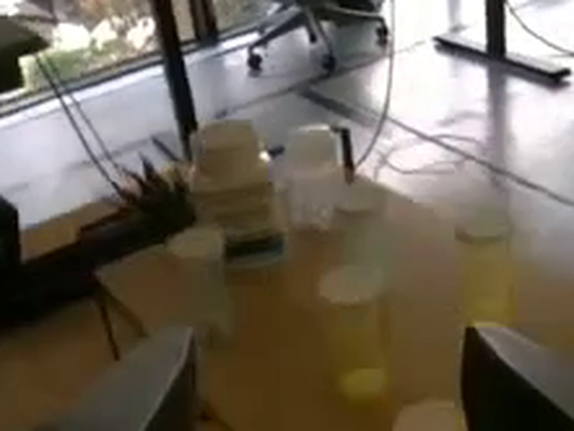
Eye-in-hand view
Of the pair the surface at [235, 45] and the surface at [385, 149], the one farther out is the surface at [235, 45].
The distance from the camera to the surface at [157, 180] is 29.6 in.
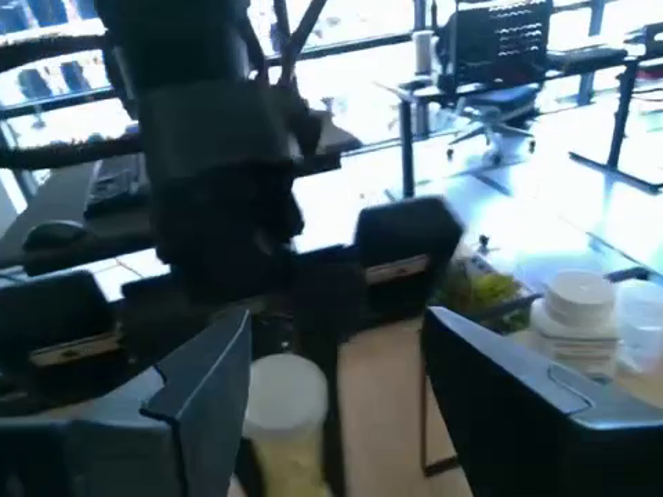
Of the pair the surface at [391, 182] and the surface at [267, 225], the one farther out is the surface at [391, 182].
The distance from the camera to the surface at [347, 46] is 137.1 in.
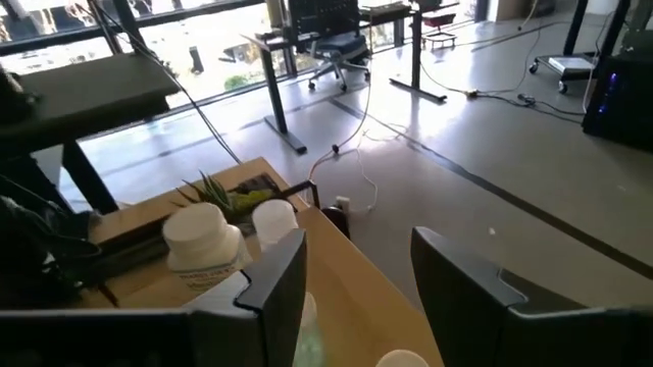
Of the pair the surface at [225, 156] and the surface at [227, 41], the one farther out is the surface at [227, 41].
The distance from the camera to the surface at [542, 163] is 78.2 in.
